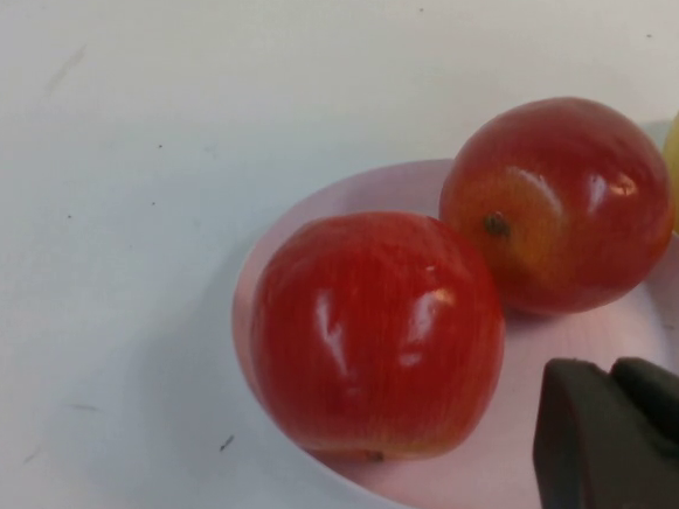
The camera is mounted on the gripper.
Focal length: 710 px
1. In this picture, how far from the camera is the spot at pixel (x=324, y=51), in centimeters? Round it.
47 cm
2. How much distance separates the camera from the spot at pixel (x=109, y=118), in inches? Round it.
16 in
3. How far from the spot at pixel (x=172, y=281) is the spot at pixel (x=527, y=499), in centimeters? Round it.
17 cm
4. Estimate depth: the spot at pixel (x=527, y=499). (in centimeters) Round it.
23 cm
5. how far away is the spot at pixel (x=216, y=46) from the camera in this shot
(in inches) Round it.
19 in
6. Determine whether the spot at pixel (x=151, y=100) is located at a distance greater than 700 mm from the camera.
nope
